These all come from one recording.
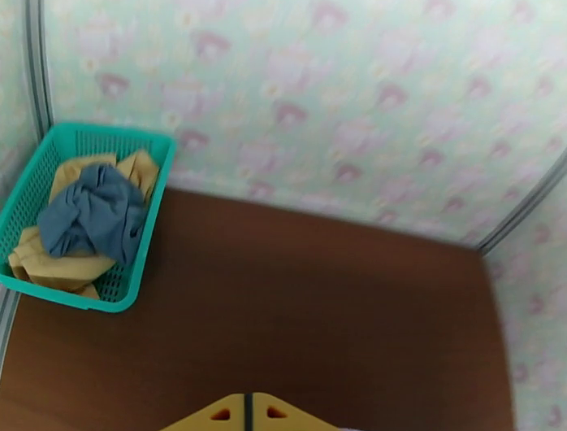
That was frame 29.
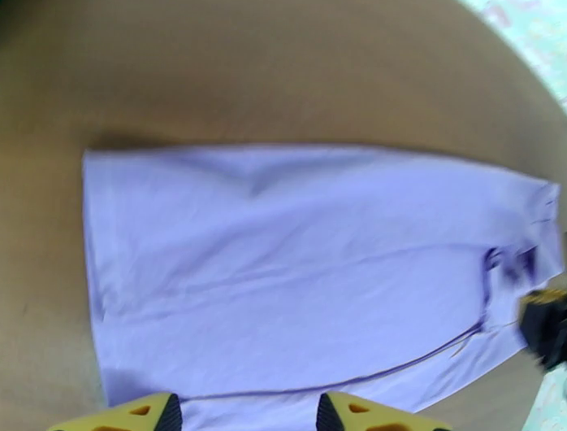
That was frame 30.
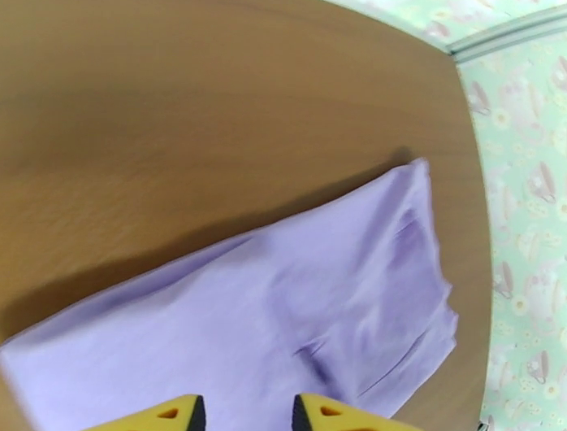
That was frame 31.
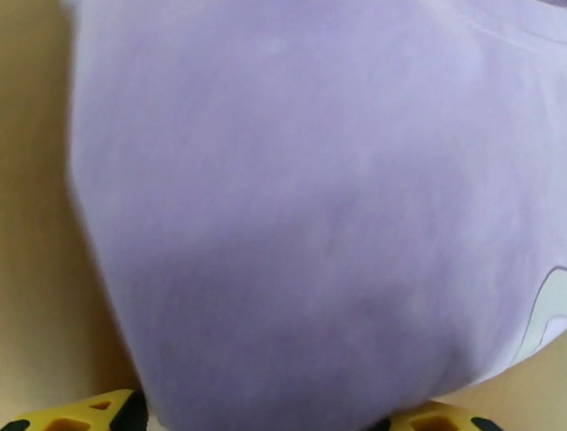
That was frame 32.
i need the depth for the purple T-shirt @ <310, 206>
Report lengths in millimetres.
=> The purple T-shirt @ <310, 206> sits about 81 mm away.
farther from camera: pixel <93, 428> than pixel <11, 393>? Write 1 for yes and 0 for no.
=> 0
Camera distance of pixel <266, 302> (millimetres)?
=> Close to 79 mm.
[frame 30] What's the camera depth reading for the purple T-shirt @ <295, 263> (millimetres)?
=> Around 235 mm.
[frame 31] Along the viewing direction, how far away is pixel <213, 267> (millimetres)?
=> Its depth is about 218 mm.
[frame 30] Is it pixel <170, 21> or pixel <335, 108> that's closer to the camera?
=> Pixel <170, 21> is in front.
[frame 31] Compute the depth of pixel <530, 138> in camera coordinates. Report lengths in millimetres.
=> Maybe 425 mm.
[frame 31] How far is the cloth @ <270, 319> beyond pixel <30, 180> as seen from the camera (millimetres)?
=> That's about 77 mm.
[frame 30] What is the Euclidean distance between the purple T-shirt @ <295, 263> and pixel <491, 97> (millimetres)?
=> approx 307 mm
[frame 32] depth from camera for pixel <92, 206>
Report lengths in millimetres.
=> I'd estimate 76 mm.
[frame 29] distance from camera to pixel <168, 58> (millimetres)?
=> I'd say 482 mm.
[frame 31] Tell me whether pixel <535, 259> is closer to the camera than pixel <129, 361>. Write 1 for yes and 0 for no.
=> 0
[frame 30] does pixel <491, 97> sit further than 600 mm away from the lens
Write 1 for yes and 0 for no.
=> 0
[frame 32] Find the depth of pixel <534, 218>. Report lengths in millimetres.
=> Depth: 97 mm.
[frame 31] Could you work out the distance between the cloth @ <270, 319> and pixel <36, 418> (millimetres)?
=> Close to 184 mm.
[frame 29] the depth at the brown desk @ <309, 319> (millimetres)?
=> Around 577 mm.
